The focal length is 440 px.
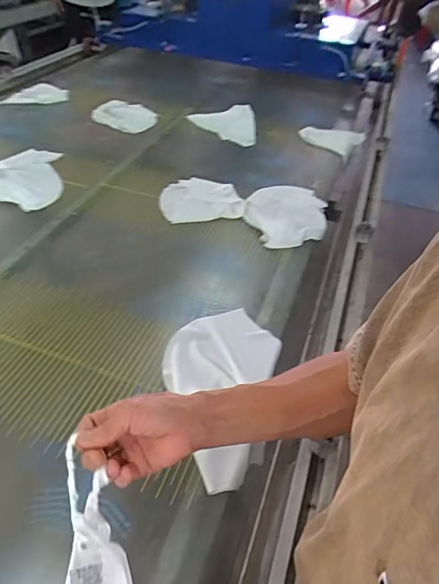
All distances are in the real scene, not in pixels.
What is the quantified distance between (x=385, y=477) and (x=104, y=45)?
2.295 m

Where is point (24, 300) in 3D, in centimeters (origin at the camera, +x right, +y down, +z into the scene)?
(-33.4, 1.4, 75.0)

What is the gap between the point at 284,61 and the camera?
1743mm

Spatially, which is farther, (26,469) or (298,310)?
(298,310)

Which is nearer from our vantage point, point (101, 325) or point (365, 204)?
point (101, 325)

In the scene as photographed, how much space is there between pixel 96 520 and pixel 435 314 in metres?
0.361

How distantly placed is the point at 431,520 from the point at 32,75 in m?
1.978

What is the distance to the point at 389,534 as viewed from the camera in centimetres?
23.6

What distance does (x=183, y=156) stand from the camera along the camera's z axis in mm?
1281

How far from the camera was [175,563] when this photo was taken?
470 mm

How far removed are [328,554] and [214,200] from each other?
84.6 cm

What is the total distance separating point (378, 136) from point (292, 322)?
3.045 feet

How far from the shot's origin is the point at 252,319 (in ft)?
2.530

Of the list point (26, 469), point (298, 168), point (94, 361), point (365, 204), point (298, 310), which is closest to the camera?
point (26, 469)

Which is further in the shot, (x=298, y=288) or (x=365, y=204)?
(x=365, y=204)

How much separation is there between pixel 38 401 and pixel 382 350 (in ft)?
1.611

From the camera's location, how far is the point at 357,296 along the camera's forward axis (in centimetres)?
80.7

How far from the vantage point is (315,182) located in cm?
121.1

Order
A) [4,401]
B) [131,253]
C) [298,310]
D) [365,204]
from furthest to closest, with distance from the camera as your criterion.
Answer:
[365,204] → [131,253] → [298,310] → [4,401]

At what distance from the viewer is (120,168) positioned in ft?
3.793

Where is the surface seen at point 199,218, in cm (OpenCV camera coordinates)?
(-4.6, -16.6, 99.1)

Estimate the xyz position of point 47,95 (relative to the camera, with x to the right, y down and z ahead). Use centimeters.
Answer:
(-57.0, -65.4, 145.7)

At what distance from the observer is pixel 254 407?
0.444 metres
